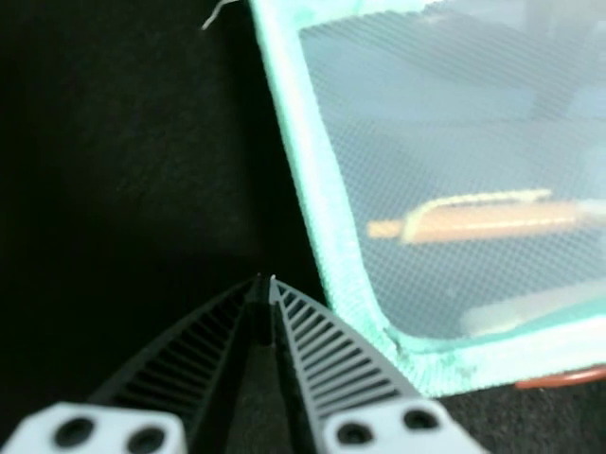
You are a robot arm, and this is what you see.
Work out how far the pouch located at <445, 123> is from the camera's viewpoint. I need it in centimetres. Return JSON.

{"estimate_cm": 13.8}

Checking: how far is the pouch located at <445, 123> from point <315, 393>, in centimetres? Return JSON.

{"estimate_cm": 9.5}

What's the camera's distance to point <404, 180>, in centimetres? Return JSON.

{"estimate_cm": 13.7}

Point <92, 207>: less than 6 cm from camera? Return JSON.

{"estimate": false}

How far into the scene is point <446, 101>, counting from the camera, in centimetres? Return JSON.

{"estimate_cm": 13.8}

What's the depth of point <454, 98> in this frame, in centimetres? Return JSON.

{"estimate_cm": 13.8}

